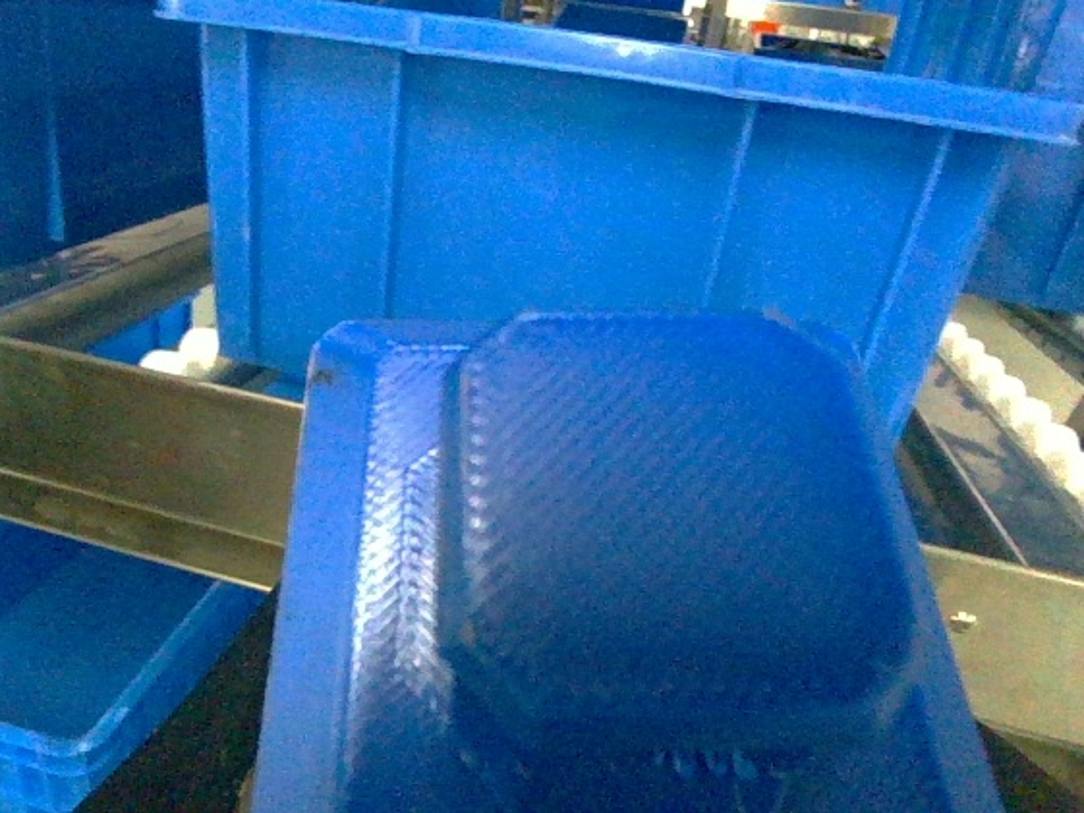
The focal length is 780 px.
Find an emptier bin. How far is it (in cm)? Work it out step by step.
Pixel: (412, 165)
Edge pixels: (210, 175), (964, 268)
Size in the image = √((964 - 210)² + (268 - 175)²) = 760 px
True size ≈ 31.0 cm
Distance from the camera = focal length × true size / size in the image = 780 × 31.0 / 760 = 31.8 cm
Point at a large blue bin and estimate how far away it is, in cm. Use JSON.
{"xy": [26, 122], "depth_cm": 43.5}
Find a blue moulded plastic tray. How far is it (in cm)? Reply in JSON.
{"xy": [493, 562], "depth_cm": 6.8}
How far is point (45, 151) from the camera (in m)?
0.455
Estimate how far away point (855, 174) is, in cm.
28.6
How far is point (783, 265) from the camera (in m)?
0.309
